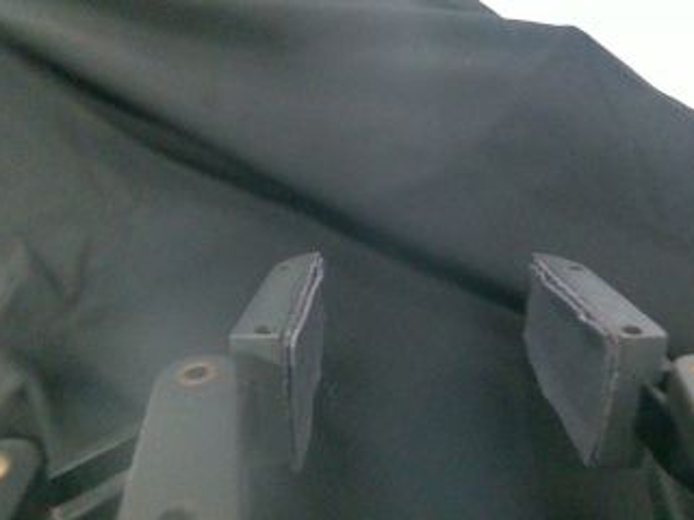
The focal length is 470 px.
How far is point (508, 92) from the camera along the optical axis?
0.201m

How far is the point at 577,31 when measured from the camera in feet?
0.629

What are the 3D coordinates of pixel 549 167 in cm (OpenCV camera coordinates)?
(8.5, -3.8, 19.0)

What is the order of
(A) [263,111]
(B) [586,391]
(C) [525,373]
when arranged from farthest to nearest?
(A) [263,111], (C) [525,373], (B) [586,391]

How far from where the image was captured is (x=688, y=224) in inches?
7.07

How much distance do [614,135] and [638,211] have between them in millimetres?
35

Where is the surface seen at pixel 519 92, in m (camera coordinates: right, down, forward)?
(0.076, -0.074, 0.201)

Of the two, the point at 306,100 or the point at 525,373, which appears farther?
the point at 306,100

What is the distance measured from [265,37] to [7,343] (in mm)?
154

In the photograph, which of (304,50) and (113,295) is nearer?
(113,295)

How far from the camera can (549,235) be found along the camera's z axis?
7.08 inches

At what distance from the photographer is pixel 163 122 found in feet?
0.649

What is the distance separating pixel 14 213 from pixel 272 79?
113 mm

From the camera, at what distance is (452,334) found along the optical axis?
0.556 feet

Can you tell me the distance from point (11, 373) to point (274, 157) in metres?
0.114

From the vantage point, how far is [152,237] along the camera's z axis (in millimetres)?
183

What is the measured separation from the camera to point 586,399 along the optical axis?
0.258 ft
